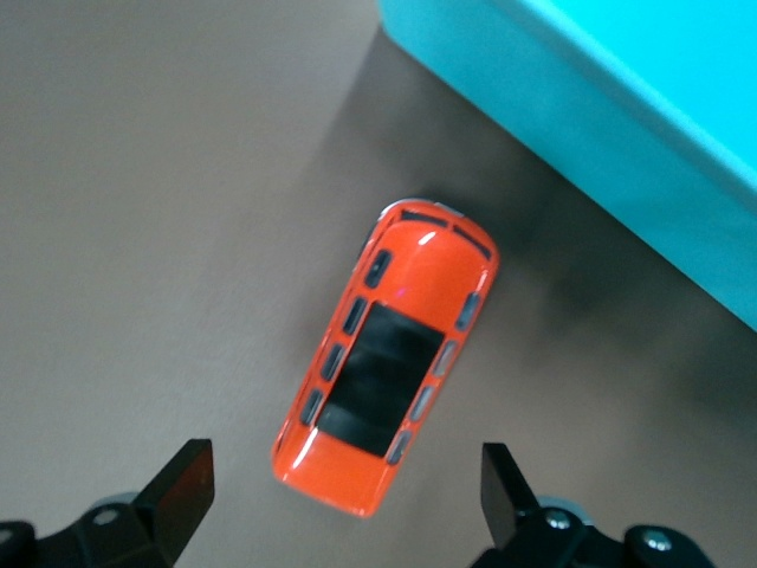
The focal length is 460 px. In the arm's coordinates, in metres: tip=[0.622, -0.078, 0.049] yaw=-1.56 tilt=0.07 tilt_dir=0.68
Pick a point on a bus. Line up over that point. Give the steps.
Bus: pixel (388, 388)
Going straight down, the gripper lands at: (351, 452)
Error right in the image ≈ 0.014 m
Error up in the image ≈ 0.024 m
Image right, in the arm's axes = (cos(yaw), sin(yaw)) = (cos(-1.56), sin(-1.56)) = (0.011, -1.000)
Image up, in the arm's axes = (-sin(yaw), cos(yaw)) = (1.000, 0.011)
Move = error right × image right + error up × image up = 0.014 × (0.011, -1.000) + 0.024 × (1.000, 0.011) = (0.024, -0.014) m
Target = tip + move = (0.622, -0.078) + (0.024, -0.014) = (0.646, -0.092) m
Length of the move = √(0.024² + (-0.014)²) = 0.028 m
Lined up already (within 0.02 m)? 0.028 ≥ 0.02, so no
